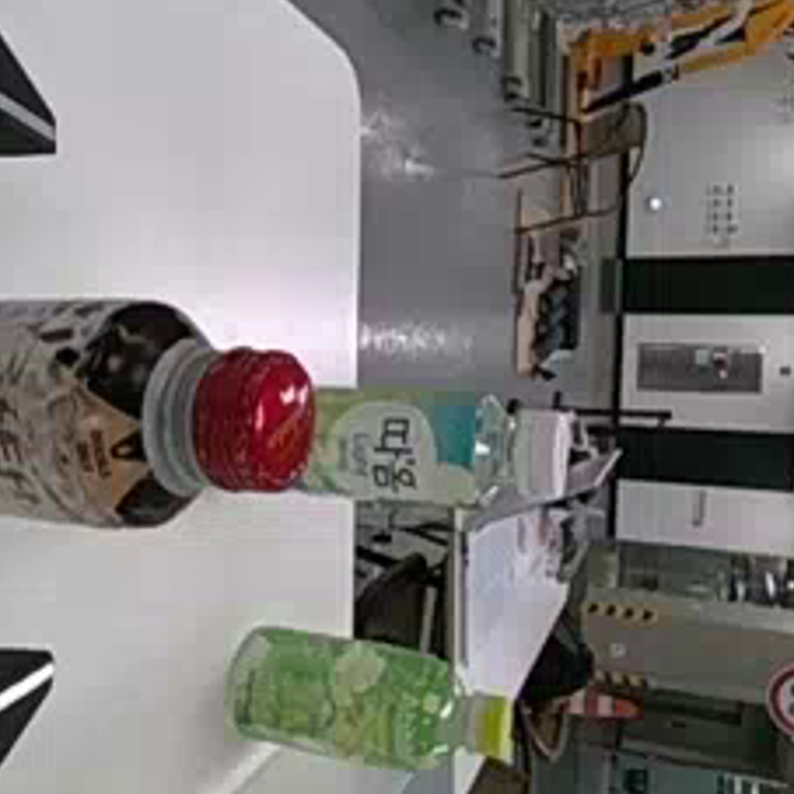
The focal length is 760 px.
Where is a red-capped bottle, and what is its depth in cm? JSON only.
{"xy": [47, 410], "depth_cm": 18.7}
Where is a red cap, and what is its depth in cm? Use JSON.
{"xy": [253, 397], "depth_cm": 18.6}
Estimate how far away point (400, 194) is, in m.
3.125
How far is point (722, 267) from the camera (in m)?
8.135
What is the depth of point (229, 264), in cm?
40.5
